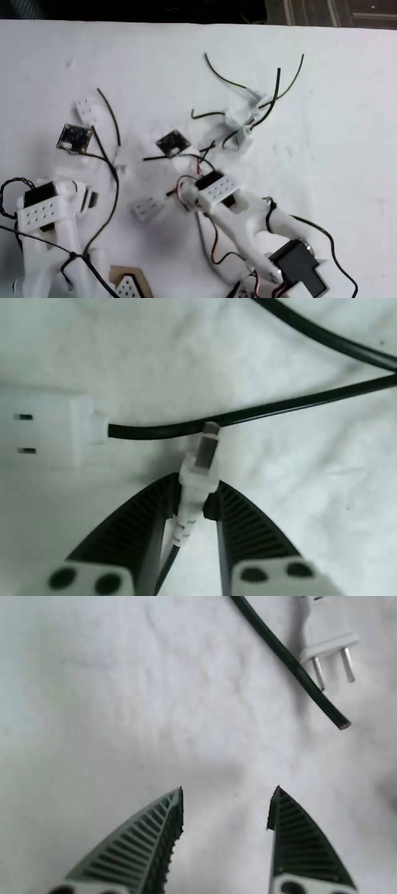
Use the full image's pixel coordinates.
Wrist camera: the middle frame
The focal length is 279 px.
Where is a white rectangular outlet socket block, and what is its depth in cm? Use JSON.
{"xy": [43, 429], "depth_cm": 11.7}
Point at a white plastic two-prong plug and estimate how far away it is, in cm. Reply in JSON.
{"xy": [199, 465], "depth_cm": 11.2}
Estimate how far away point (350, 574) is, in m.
0.133
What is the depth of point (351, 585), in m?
0.135
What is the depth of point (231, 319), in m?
0.107
